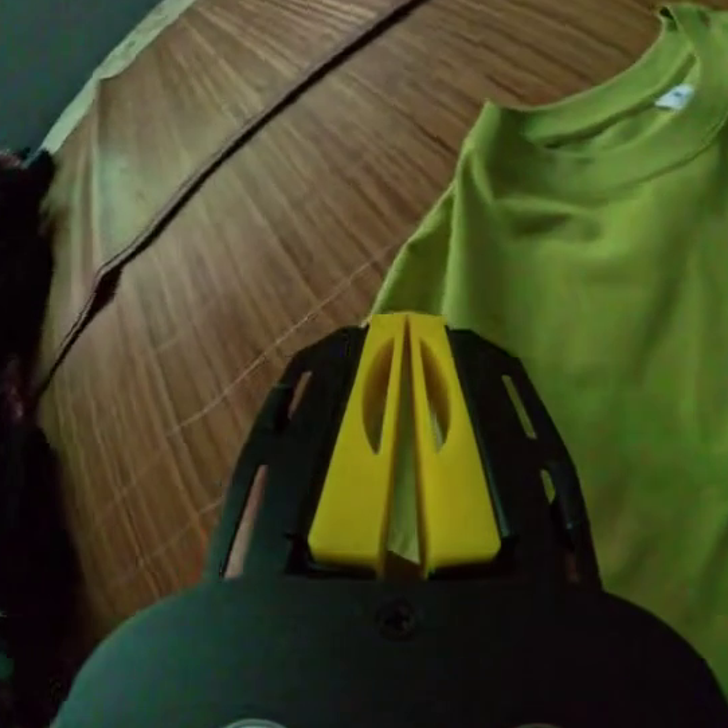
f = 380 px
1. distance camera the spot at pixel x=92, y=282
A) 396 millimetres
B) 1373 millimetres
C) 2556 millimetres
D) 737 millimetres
A
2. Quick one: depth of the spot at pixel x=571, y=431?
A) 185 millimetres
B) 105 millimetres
A
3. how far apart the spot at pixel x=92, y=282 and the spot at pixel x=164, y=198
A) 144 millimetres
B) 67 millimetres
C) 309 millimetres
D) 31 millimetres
A
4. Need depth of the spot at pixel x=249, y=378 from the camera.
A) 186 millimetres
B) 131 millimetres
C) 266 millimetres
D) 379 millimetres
C
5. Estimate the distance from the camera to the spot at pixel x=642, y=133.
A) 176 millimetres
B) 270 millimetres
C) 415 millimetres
A
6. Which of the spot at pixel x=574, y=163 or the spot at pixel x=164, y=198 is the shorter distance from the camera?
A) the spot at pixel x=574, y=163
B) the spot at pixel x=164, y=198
A
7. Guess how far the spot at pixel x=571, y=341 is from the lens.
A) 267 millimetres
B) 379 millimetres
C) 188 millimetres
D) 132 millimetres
C
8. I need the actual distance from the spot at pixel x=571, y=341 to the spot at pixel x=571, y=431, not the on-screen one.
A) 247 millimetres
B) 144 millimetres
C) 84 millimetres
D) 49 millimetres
D
